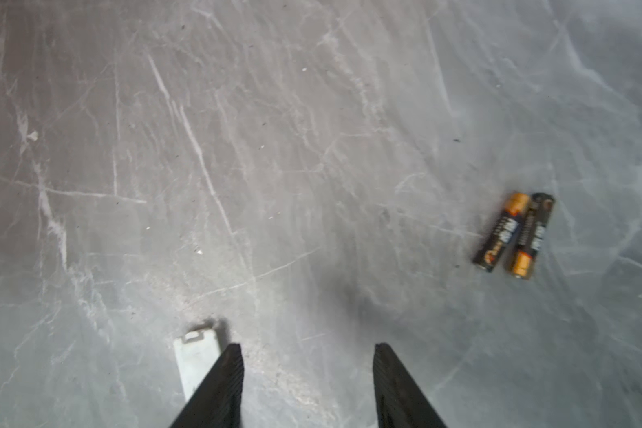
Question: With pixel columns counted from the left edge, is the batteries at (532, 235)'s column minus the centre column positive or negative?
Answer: positive

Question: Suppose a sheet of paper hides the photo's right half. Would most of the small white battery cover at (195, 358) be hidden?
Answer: no

